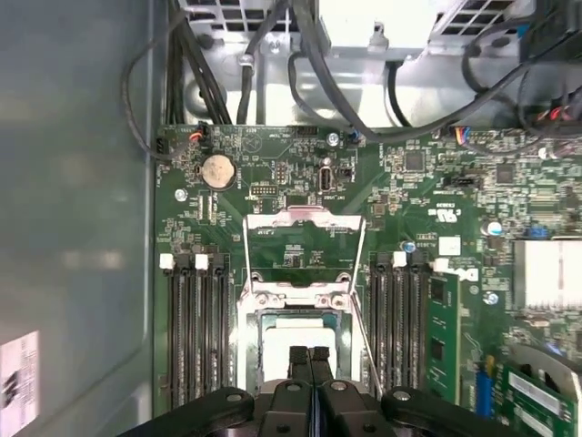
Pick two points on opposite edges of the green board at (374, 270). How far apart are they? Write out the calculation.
Real size ≈ 22.3 cm
Endpoints: (155, 270), (512, 270)
Size in pixels = 512 − 155 = 357 px
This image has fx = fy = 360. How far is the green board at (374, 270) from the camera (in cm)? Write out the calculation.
Distance = focal length × real size / size in pixels = 360 × 22.3 / 357 = 22.5 cm
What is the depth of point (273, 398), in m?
0.106
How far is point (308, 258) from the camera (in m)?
0.224
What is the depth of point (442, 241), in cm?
22.5
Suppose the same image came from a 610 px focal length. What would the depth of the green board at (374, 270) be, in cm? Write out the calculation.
Distance = focal length × real size / size in pixels = 610 × 22.3 / 357 = 38.1 cm
